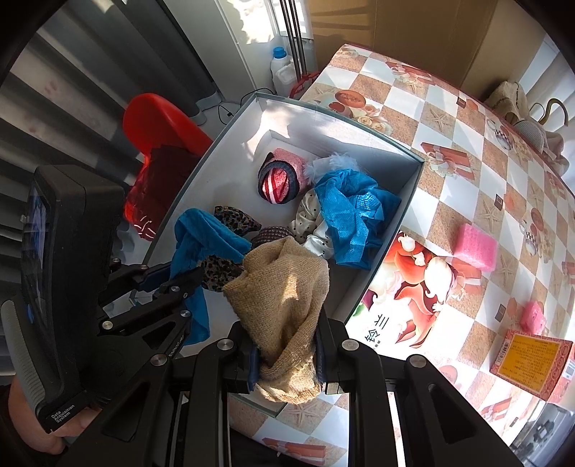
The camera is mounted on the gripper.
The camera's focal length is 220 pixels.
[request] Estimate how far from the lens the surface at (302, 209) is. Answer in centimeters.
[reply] Looks like 25.4 cm.
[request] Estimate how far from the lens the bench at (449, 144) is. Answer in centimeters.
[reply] Looks like 26.4 cm.
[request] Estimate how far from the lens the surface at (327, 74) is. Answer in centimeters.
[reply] Looks like 31.5 cm.
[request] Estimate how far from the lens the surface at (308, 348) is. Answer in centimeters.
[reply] Looks like 8.7 cm.
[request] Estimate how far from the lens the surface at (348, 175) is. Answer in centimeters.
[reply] Looks like 20.5 cm.
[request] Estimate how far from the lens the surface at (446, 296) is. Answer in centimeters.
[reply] Looks like 18.3 cm.
